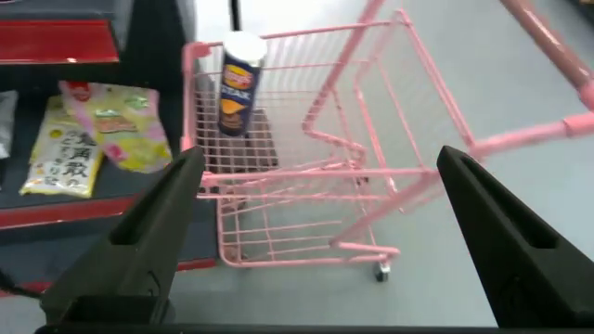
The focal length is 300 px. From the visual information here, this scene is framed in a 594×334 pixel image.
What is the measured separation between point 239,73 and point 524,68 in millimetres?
2166

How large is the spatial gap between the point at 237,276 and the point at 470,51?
1.94 meters

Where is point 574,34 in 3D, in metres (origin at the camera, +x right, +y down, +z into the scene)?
(1.959, -0.943, 2.109)

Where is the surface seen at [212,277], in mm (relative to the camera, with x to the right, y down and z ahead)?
(-289, 382, 1066)

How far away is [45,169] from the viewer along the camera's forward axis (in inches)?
24.75

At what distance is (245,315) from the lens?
1025 millimetres

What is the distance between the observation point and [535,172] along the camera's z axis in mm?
1482

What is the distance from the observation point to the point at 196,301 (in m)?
1.03

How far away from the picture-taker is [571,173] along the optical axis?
150.7 cm

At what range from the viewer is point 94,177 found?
0.65 m

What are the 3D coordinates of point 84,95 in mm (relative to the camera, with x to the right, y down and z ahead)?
(-379, -135, 548)

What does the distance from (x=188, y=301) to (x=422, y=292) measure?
0.83 m

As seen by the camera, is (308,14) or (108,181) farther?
(308,14)

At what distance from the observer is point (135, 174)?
67.0 cm

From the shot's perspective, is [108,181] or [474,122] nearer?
[108,181]

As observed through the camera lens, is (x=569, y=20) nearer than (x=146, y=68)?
No

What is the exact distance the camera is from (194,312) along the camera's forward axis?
1.02 m

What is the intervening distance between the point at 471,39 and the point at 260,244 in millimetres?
1930

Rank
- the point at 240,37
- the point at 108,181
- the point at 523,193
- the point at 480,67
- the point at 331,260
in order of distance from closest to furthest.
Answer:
the point at 240,37
the point at 108,181
the point at 331,260
the point at 523,193
the point at 480,67

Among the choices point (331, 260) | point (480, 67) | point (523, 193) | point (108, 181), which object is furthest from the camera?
point (480, 67)

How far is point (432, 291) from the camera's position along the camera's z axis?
112.1cm

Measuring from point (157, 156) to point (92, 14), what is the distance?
377 mm

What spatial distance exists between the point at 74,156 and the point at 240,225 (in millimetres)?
578
